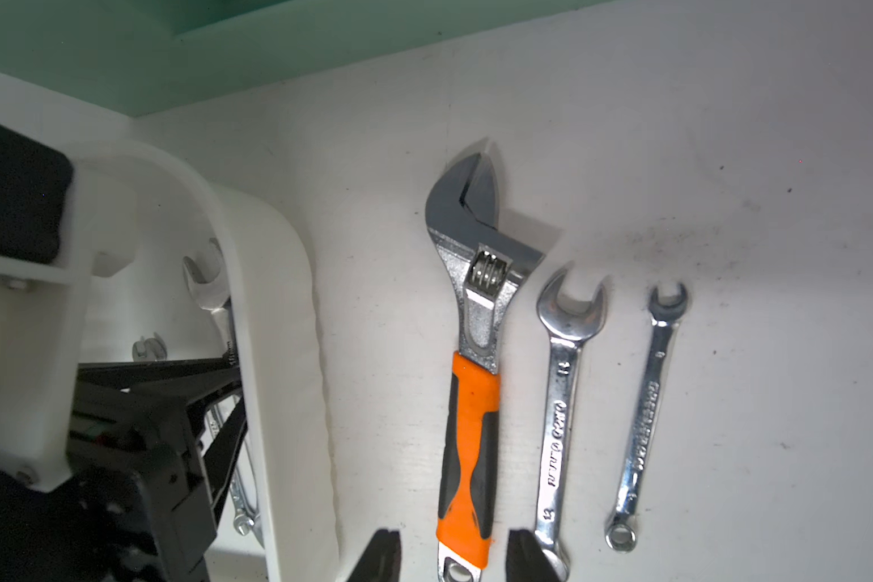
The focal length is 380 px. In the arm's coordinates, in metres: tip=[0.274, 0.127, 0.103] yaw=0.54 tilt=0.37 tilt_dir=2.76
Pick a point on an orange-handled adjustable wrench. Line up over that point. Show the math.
Orange-handled adjustable wrench: at (472, 431)
Where the gripper would land: (487, 419)
Error right in the image: about -0.006 m
Error up in the image: about -0.006 m
Image right, in the arm's axes = (cos(yaw), sin(yaw)) = (cos(0.54), sin(0.54)) = (0.858, 0.514)
Image up, in the arm's axes = (-sin(yaw), cos(yaw)) = (-0.514, 0.858)
Move = error right * image right + error up * image up = -0.006 * (0.858, 0.514) + (-0.006) * (-0.514, 0.858) = (-0.002, -0.008) m
New position = tip + move = (0.274, 0.127) + (-0.002, -0.008) = (0.272, 0.119) m
Distance to move = sqrt((-0.002)^2 + (-0.008)^2) = 0.008 m
Lined up already (within 0.02 m)? 0.008 < 0.02, so yes
